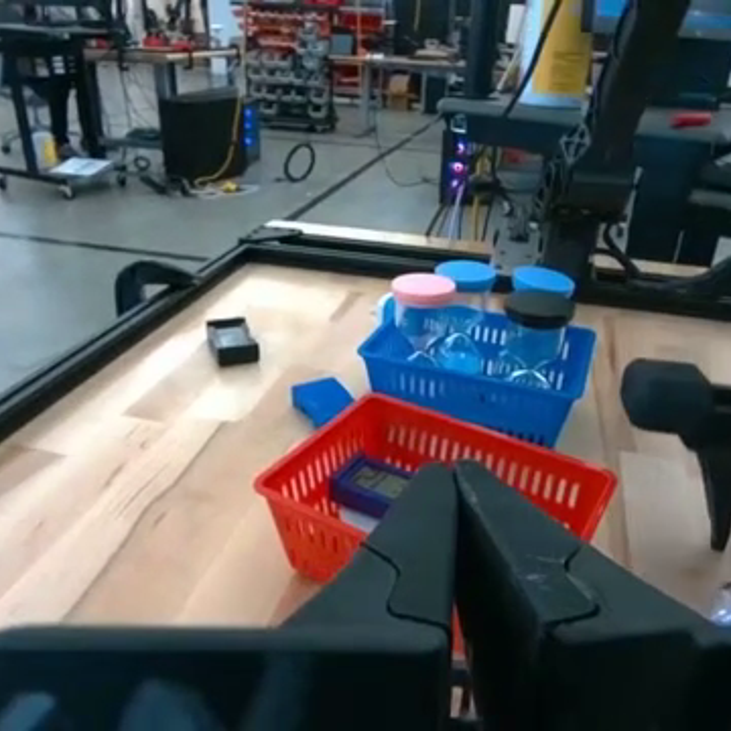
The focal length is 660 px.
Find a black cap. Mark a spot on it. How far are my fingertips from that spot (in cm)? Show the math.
Where the fingertips would meet: pixel (452, 486), depth ≈ 11.0 cm
Black cap: pixel (541, 311), depth ≈ 41.4 cm
Forward = object depth - fingertip depth = 41.4 - 11.0 = 30.4 cm
Right of the fingertips ≈ 8.4 cm
Down from the fingertips ≈ -5.7 cm
Straight-line distance = √(forward² + right² + down²) = √(30.4² + 8.4² + (-5.7)²) = 32.1 cm
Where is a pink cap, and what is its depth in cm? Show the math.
Pixel: (423, 291)
Edges: (392, 289), (453, 289)
Span in pixels = 453 - 392 = 61 px
Real span ≈ 4.1 cm
Distance from the camera = focal length × real span / span in pixels = 660 × 4.1 / 61 = 44.4 cm
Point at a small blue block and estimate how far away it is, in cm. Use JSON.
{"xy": [319, 396], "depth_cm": 48.1}
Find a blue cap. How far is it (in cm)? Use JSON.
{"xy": [474, 275], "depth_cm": 46.7}
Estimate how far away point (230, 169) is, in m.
4.524
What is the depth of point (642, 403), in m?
0.339
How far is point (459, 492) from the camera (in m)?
0.090
